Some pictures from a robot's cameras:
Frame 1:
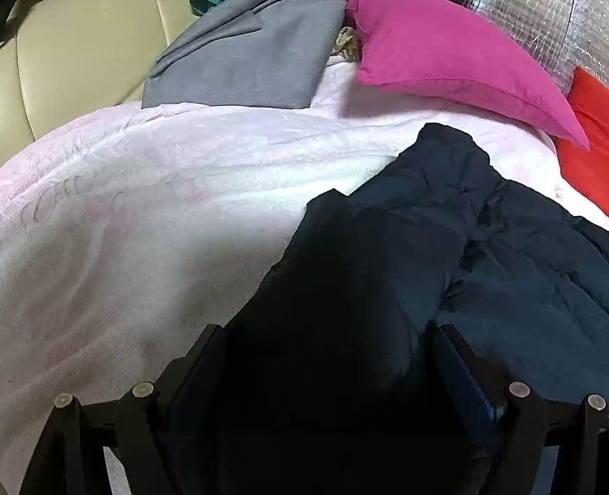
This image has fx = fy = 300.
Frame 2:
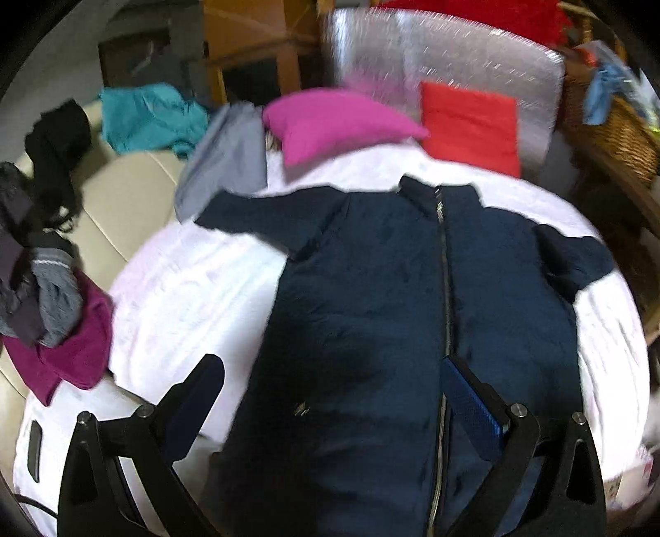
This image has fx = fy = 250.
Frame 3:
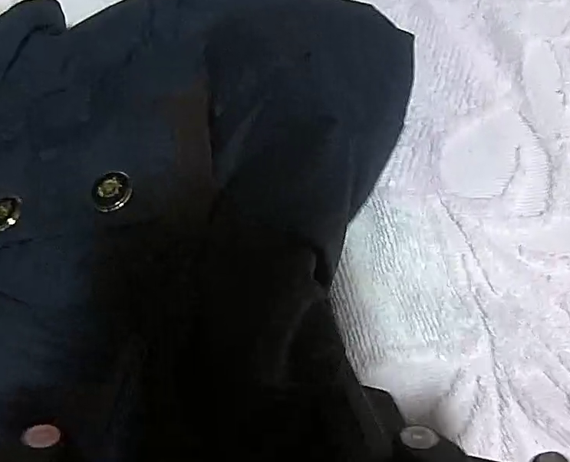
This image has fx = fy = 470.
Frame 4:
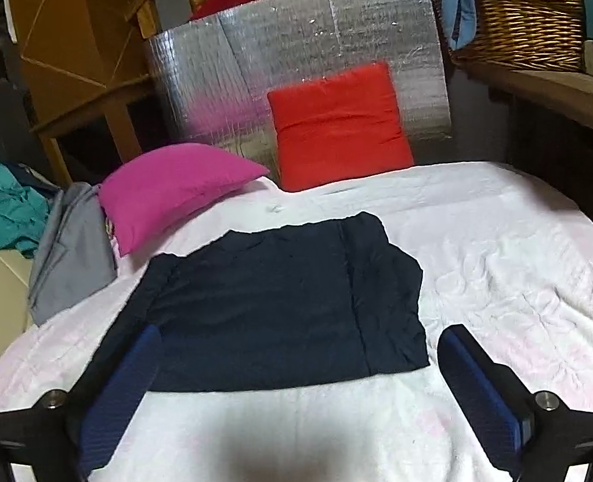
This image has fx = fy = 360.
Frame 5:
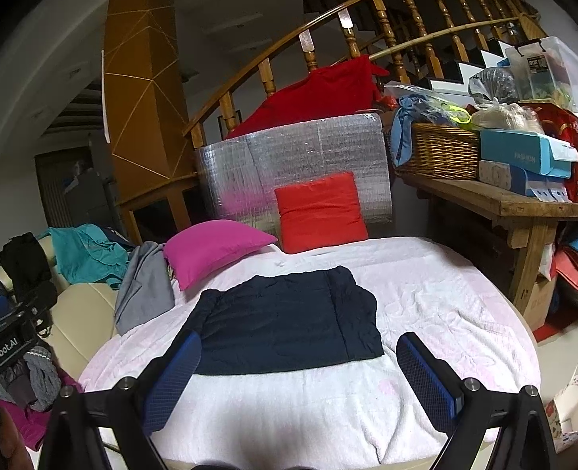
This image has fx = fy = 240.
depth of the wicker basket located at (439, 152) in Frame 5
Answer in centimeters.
73.5 centimetres.
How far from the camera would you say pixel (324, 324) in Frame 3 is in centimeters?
11.4 centimetres.
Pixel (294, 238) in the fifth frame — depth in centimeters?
111.1 centimetres.
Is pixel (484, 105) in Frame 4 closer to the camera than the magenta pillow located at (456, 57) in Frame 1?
No.
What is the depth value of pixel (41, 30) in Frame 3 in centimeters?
25.6 centimetres.
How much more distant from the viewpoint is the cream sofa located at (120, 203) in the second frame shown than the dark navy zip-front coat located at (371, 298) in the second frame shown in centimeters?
11.0 centimetres.
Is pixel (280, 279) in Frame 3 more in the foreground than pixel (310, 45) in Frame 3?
Yes.
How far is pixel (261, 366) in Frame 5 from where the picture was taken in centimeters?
44.3 centimetres.
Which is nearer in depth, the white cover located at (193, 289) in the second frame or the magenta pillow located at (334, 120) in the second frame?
The white cover.
